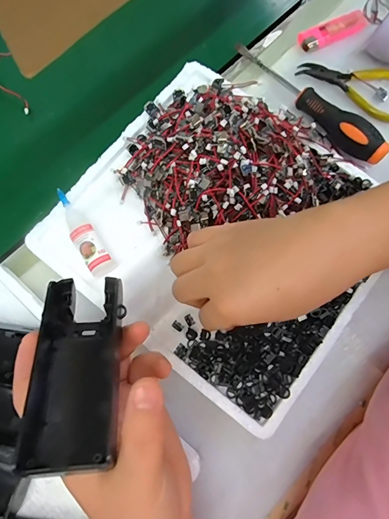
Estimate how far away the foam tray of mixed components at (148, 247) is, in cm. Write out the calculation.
Edge pixels: (108, 148), (327, 354)
True size ≈ 26.5 cm
Apparent size = √((327 - 108)² + (354 - 148)²) = 301 px
Focal length ≈ 330 px
Distance from the camera = focal length × true size / apparent size = 330 × 26.5 / 301 = 29.1 cm
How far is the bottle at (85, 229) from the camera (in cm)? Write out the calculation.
Edge pixels: (57, 189), (109, 272)
True size ≈ 8.9 cm
Apparent size = √((109 - 57)² + (272 - 189)²) = 98 px
Distance from the camera = focal length × true size / apparent size = 330 × 8.9 / 98 = 30.0 cm
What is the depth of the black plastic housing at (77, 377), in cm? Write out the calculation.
Edge pixels: (71, 278), (57, 474)
True size ≈ 11.1 cm
Apparent size = √((71 - 57)² + (474 - 278)²) = 196 px
Distance from the camera = focal length × true size / apparent size = 330 × 11.1 / 196 = 18.7 cm
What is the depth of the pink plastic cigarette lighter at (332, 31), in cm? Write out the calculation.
Edge pixels: (299, 45), (365, 17)
True size ≈ 8.0 cm
Apparent size = √((365 - 299)² + (45 - 17)²) = 72 px
Distance from the camera = focal length × true size / apparent size = 330 × 8.0 / 72 = 36.7 cm
